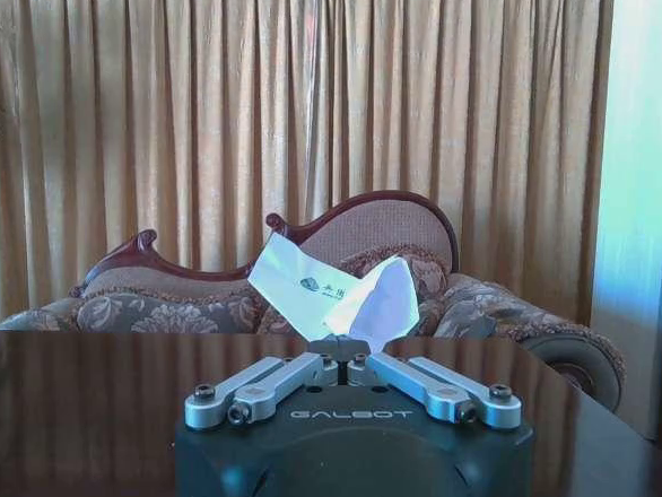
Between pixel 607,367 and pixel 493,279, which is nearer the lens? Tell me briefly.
pixel 607,367

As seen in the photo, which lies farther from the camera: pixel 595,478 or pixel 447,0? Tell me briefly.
Pixel 447,0 is more distant.

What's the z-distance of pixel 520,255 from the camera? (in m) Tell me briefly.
2.53 meters, roughly.

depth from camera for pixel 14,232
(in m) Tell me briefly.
Roughly 2.41 meters.

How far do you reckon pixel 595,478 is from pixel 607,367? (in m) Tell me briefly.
0.87 meters or so.

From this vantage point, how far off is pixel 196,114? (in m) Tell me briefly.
Maybe 2.39 meters.

